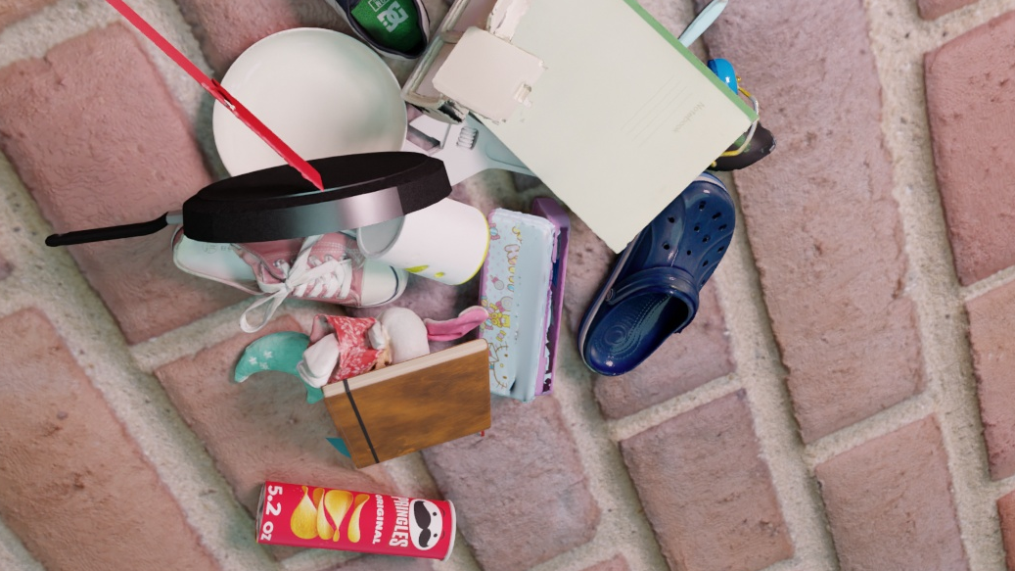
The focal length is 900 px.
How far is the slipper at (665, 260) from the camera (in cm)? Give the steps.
Edges: (582, 360), (735, 207)
True span parallel to the image plane: about 23.1 cm
Span in pixels = sqrt((735 - 582)^2 + (360 - 207)^2) = 216 px
Distance from the camera = focal length * true span / span in pixels = 900 * 23.1 / 216 = 96.2 cm
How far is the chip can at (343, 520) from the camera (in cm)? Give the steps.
Edges: (258, 512), (456, 531)
True span parallel to the image plane: about 22.8 cm
Span in pixels = sqrt((456 - 258)^2 + (531 - 512)^2) = 199 px
Distance from the camera = focal length * true span / span in pixels = 900 * 22.8 / 199 = 103.1 cm
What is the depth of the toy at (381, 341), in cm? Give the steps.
Edges: (297, 365), (484, 308)
True span parallel to the image plane: about 19.8 cm
Span in pixels = sqrt((484 - 297)^2 + (365 - 308)^2) = 195 px
Distance from the camera = focal length * true span / span in pixels = 900 * 19.8 / 195 = 91.4 cm
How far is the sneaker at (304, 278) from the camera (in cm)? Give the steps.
Edges: (178, 268), (407, 272)
True span parallel to the image plane: about 22.6 cm
Span in pixels = sqrt((407 - 178)^2 + (272 - 268)^2) = 229 px
Distance from the camera = focal length * true span / span in pixels = 900 * 22.6 / 229 = 88.8 cm
